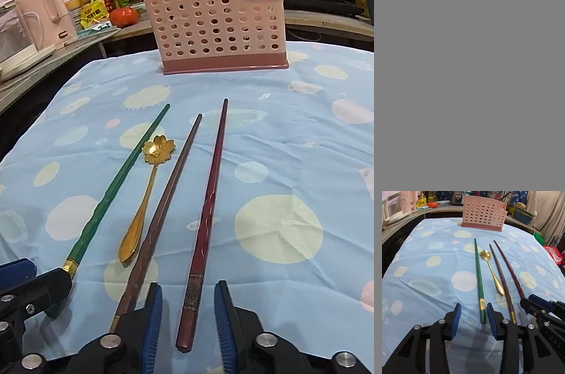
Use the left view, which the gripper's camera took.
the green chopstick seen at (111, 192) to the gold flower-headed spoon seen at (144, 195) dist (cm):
3
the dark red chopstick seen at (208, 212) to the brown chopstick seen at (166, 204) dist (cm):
3
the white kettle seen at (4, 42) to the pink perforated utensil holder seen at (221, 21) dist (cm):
82
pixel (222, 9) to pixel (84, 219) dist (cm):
30
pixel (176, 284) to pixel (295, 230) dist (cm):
7
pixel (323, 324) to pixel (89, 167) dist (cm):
22
